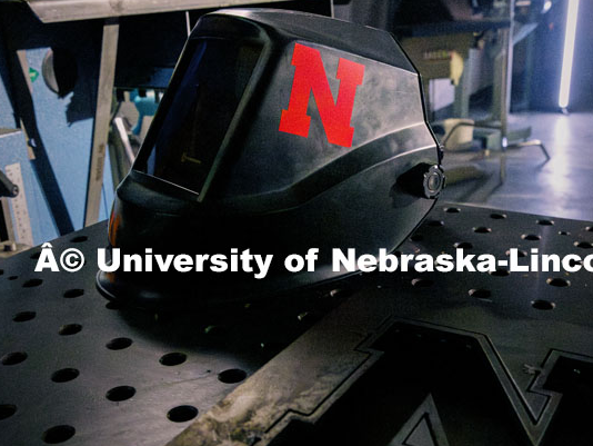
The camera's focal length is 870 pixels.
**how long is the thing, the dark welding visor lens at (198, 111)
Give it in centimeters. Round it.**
13cm

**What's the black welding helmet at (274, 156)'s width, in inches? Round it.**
9in

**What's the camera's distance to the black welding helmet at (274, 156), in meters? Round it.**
0.68m

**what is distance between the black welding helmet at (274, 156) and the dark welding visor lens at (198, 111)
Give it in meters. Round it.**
0.08m

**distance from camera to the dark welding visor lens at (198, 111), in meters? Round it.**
0.72m

